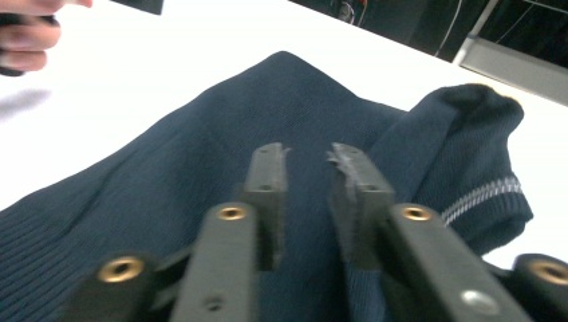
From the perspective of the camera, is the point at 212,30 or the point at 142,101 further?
the point at 212,30

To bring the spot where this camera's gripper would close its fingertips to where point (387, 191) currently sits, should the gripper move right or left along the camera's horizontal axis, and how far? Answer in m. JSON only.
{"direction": "right", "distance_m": 0.020}

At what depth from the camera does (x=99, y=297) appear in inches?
2.06

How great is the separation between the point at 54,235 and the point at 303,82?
22.8 cm

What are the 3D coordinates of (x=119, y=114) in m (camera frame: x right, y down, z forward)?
(-0.140, -0.040, 0.249)

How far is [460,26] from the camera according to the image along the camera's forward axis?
1.380 m

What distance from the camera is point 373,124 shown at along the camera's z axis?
10.30 inches

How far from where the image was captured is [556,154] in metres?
0.288

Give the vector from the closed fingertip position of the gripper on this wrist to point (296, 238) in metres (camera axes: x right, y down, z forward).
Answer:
(0.000, 0.039, 0.068)

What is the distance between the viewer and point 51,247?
0.515 ft

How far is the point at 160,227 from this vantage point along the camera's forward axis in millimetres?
169

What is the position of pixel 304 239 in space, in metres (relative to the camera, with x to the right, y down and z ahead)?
(0.014, 0.048, 0.180)

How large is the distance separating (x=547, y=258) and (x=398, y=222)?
0.097 feet

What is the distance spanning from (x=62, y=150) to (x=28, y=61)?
0.066m

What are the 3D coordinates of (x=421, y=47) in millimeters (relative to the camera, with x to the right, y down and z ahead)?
(724, -596, 1510)

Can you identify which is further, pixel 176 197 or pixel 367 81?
pixel 367 81

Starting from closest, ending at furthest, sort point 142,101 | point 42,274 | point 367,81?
point 42,274 → point 142,101 → point 367,81

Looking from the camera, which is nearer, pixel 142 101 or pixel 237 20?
pixel 142 101

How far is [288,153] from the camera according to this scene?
0.228 m

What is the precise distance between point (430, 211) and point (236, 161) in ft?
0.514

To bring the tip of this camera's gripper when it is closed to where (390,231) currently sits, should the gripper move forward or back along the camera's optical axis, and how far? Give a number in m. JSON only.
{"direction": "back", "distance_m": 0.041}

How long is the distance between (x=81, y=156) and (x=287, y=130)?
157 millimetres

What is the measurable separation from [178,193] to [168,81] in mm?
155

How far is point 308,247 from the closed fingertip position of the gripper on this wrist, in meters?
0.078

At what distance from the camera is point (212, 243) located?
6.3cm

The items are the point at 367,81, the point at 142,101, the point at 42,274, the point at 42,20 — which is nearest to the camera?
the point at 42,274

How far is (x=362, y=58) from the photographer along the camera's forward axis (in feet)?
1.265
